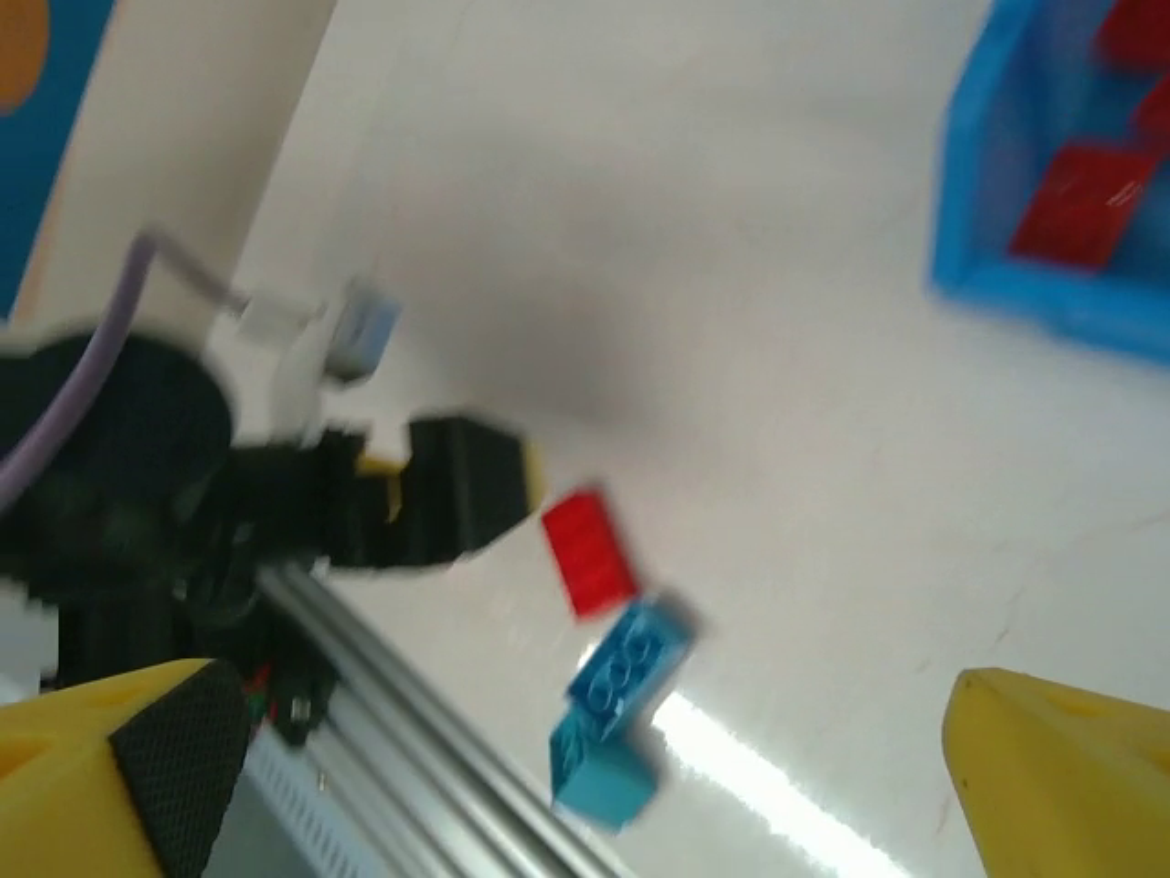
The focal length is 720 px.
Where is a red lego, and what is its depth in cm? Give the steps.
Pixel: (582, 535)
Edges: (565, 498), (609, 608)
Size in pixels = √((609 - 565)² + (608 - 498)²) = 118 px
Real size ≈ 6.3 cm
Depth = focal length · real size / size in pixels = 720 · 6.3 / 118 = 38.4 cm
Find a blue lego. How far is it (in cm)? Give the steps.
Pixel: (644, 648)
Edges: (583, 720), (670, 616)
Size in pixels = √((670 - 583)² + (720 - 616)²) = 136 px
Real size ≈ 6.9 cm
Depth = focal length · real size / size in pixels = 720 · 6.9 / 136 = 36.5 cm
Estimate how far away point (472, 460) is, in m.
0.293
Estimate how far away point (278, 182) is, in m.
0.642
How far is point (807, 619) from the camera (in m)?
0.327
